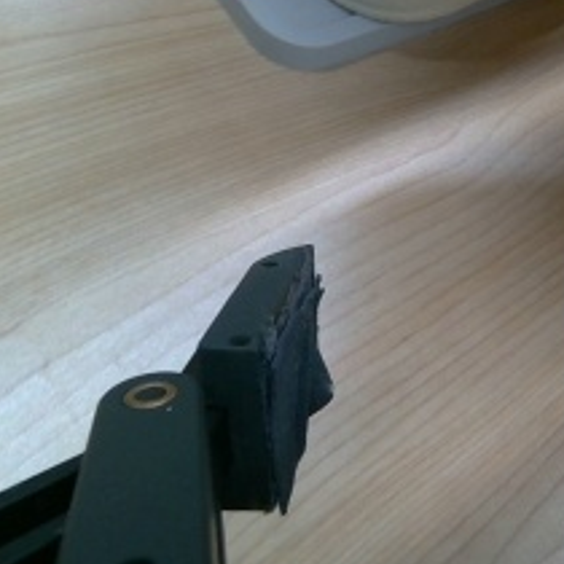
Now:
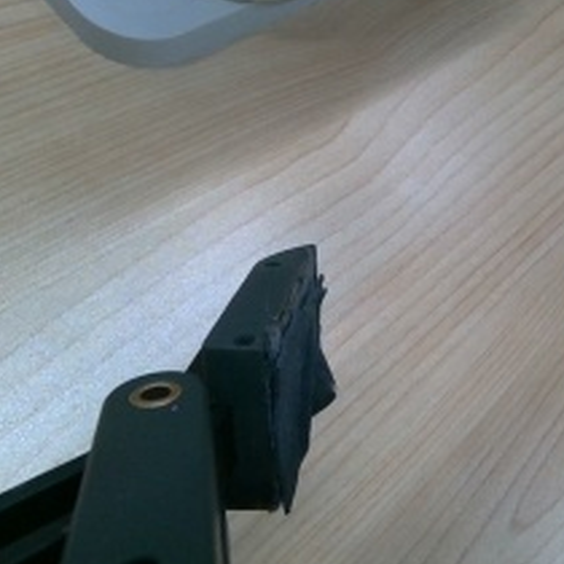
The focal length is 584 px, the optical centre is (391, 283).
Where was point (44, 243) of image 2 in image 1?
[213, 200]
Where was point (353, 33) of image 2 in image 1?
[467, 57]
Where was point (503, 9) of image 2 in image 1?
out of view
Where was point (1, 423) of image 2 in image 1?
[173, 337]
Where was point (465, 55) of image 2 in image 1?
[563, 83]
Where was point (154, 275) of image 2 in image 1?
[296, 237]
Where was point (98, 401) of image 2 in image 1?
hidden
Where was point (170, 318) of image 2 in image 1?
hidden
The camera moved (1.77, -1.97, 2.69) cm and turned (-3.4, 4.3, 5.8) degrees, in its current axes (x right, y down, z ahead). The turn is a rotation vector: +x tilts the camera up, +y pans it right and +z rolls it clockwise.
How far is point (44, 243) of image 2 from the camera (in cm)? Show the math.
Match in image 1: (213, 200)
Lens distortion: small
Without the rotation = (213, 200) rotated by (3.4, -4.3, -5.8) degrees = (152, 183)
Shift in x = 152 - 44 = 108 px
Pixels from centre = 152 - 391 = -239 px
Depth = (focal length * move right - pixels from centre * move ahead) / shift = (584 * 1.77 - (-239) * 2.69) / 108 = (1033.68 - (-642.91)) / 108 = 1676.59 / 108 = 15.5 cm
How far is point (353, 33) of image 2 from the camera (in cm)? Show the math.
Match in image 1: (467, 57)
Lens distortion: small
Without the rotation = (467, 57) rotated by (3.4, -4.3, -5.8) degrees = (399, 13)
Shift in x = 399 - 353 = 46 px
Pixels from centre = 399 - 391 = 8 px
Depth = (focal length * move right - pixels from centre * move ahead) / shift = (584 * 1.77 - 8 * 2.69) / 46 = (1033.68 - 21.52) / 46 = 1012.16 / 46 = 22.0 cm
